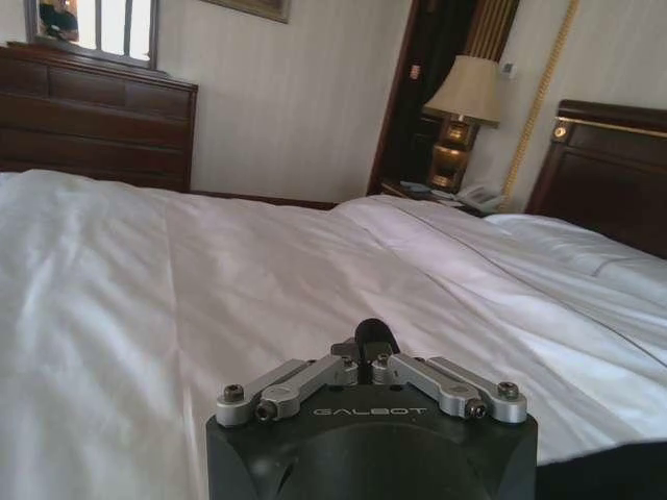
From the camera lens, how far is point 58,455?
1.301 ft

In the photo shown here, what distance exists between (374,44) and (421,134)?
2.619ft

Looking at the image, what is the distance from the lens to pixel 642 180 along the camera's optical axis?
1606mm

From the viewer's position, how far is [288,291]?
79.9cm

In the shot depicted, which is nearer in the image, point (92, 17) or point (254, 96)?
point (92, 17)

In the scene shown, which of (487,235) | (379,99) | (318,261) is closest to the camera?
(318,261)

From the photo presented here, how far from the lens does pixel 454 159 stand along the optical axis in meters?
2.31

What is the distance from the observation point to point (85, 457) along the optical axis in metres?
0.40

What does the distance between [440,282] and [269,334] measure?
0.53 meters

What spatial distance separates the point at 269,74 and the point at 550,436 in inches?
118.33

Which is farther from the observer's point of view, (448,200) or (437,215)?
(448,200)

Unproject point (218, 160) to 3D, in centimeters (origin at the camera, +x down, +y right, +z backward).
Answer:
(-71.9, -88.7, -310.8)

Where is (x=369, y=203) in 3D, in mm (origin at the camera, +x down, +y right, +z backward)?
(-188, 123, -1483)

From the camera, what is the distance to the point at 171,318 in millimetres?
625

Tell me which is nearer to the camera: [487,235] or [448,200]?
[487,235]

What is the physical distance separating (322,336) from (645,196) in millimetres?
1579

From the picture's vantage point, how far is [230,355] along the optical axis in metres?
0.58

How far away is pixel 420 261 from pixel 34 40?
267.6 cm

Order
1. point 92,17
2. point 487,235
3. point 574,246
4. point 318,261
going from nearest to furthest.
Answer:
point 318,261 < point 487,235 < point 574,246 < point 92,17

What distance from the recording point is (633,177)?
5.374ft

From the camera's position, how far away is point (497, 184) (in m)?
2.32

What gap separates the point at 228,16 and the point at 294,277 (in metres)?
2.60

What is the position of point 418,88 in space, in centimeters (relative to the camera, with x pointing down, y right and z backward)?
(-135.4, 67.0, -330.0)
